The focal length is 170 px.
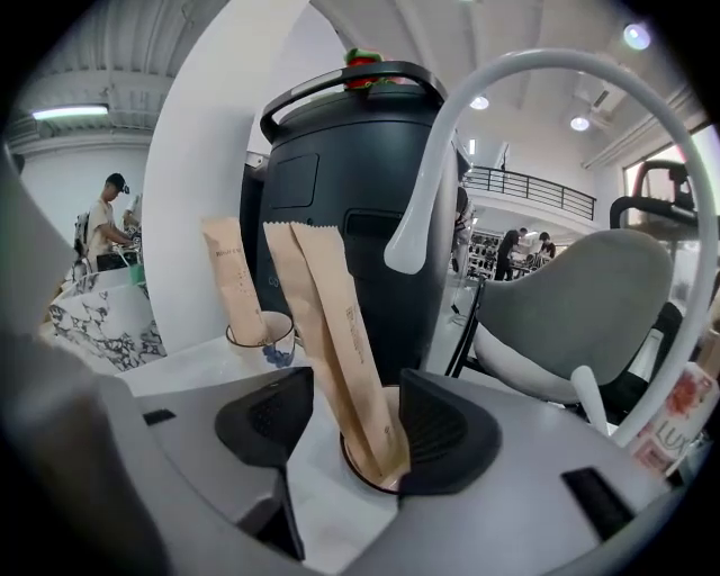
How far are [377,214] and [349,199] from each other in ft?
0.207

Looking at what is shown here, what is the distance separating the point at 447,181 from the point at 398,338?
329 millimetres

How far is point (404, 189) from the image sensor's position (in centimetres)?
27.1

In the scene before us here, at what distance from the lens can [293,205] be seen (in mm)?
358

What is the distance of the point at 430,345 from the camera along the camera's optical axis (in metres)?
0.387

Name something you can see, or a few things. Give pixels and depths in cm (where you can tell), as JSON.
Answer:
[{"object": "single wrapped toothbrush", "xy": [231, 276], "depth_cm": 16.4}, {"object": "dark bin", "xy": [348, 204], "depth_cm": 30.6}, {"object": "arched white faucet", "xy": [538, 60]}, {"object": "small cup", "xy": [354, 464]}]

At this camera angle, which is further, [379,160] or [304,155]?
[304,155]

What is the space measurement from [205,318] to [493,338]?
29.47 inches

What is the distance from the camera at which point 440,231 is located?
11.50 inches

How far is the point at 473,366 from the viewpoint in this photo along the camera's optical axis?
16.68 inches

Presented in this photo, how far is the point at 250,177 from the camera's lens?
1.979 ft

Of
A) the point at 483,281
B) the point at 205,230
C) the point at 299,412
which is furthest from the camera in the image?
the point at 483,281

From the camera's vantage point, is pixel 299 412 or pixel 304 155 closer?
pixel 299 412

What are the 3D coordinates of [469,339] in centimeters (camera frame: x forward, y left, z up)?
(43.8, -32.7, -16.0)

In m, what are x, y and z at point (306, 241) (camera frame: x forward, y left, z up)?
(0.083, 0.027, 0.022)

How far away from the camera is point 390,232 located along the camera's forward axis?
29.4 cm

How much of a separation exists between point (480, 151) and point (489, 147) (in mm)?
302

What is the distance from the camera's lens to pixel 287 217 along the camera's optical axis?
372 mm
